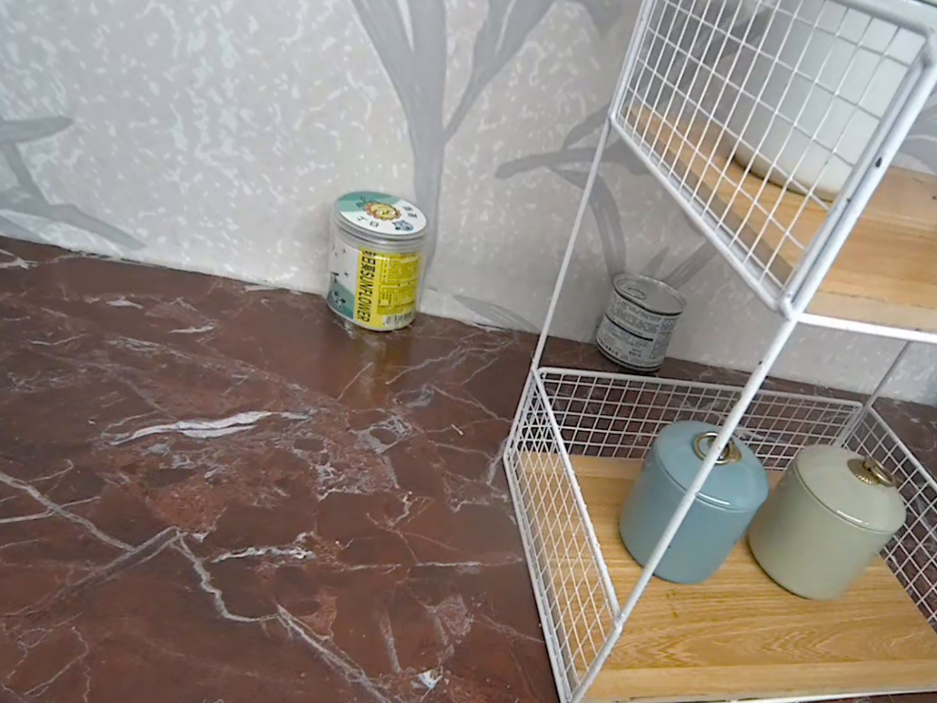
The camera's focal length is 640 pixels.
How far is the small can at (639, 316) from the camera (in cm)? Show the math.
Actual size ≈ 9.0 cm
Endpoints: (621, 365), (654, 279)
Apparent size = √((654 - 621)² + (365 - 279)²) = 92 px
Distance = focal length × actual size / apparent size = 640 × 9.0 / 92 = 62.6 cm
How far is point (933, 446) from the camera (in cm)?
69.9
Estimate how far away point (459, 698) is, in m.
0.345
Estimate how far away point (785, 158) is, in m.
0.285
